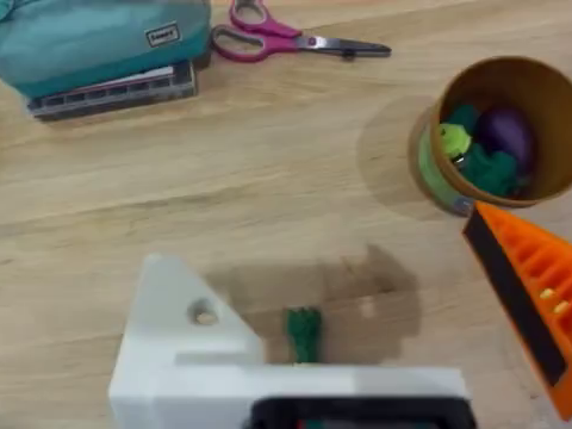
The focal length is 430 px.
The camera is separated from the vegetable at pixel x=302, y=334 by 439 mm.
The camera is separated from the bucket at pixel x=508, y=132 by 473 mm.
The camera is separated from pixel x=24, y=22 by 435 mm.
The camera is separated from pixel x=196, y=231 by 486 mm.
The camera is separated from pixel x=255, y=64 by 556 mm.
The camera is separated from pixel x=252, y=81 by 547 mm.
The front-to-back separation from pixel x=387, y=343 back to pixel x=569, y=24 is 126 mm.
